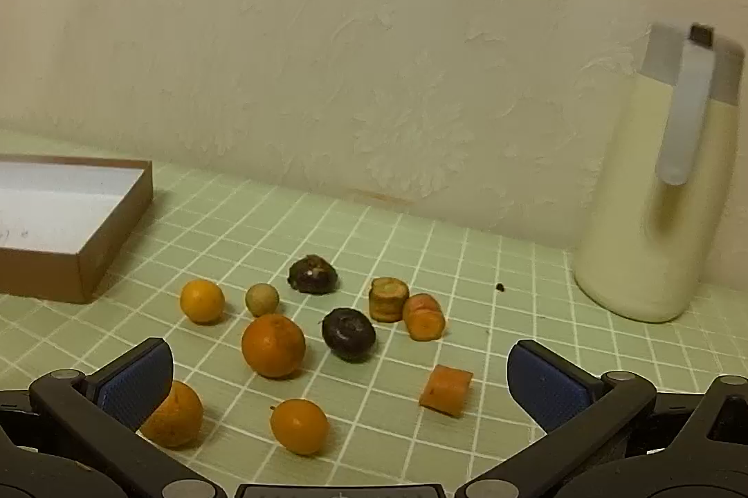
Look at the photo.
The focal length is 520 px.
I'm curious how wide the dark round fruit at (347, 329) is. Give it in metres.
0.039m
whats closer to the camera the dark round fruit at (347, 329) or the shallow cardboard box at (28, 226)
the dark round fruit
